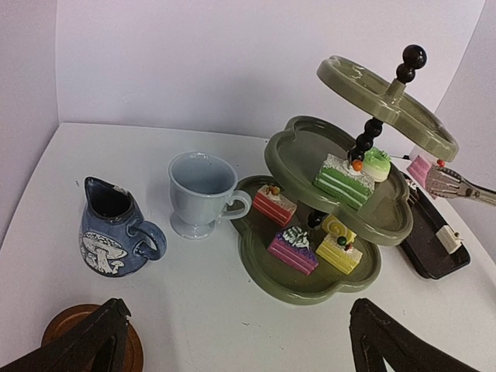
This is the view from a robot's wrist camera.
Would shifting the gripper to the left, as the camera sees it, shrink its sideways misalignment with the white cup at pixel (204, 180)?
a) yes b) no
a
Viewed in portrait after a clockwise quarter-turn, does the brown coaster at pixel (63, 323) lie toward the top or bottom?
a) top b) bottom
a
